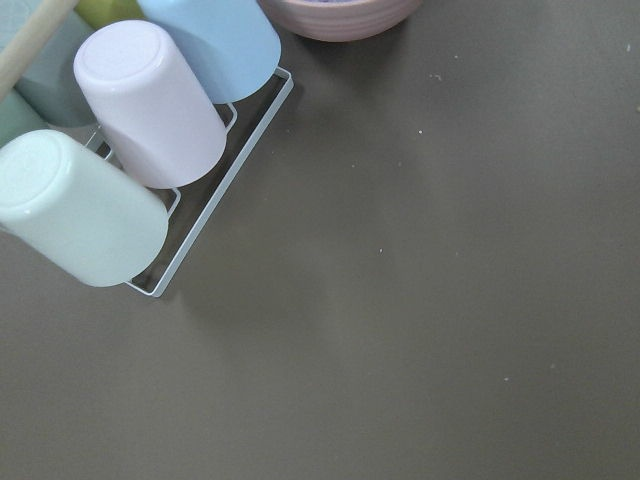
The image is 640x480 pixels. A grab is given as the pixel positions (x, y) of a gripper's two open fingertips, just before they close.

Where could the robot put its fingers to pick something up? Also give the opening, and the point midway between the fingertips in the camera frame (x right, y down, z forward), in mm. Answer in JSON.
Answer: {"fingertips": [[216, 176], [240, 188]], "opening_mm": 25, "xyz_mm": [-80, -52, 405]}

